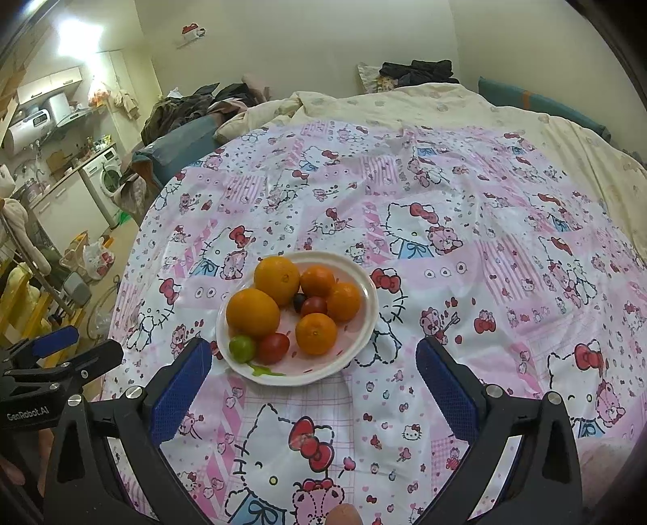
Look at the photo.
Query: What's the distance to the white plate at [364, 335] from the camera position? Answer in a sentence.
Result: The white plate at [364, 335] is at a depth of 9.7 inches.
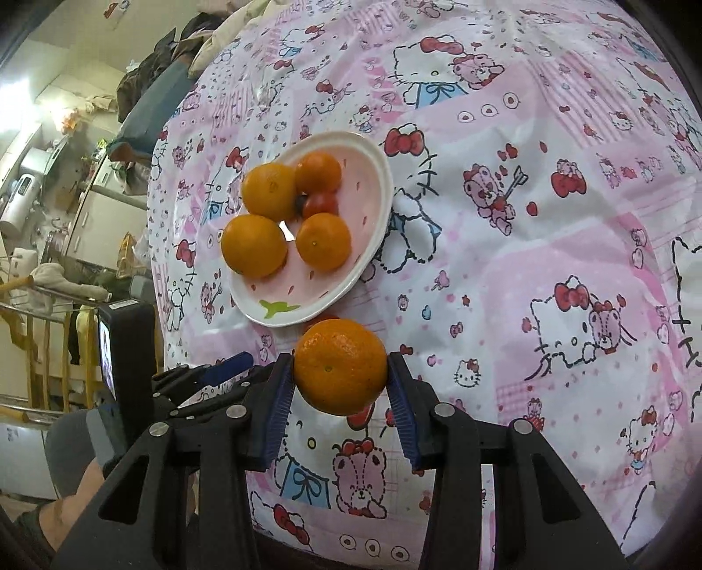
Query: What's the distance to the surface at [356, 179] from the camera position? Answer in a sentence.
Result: The surface at [356, 179] is at a depth of 9.2 inches.
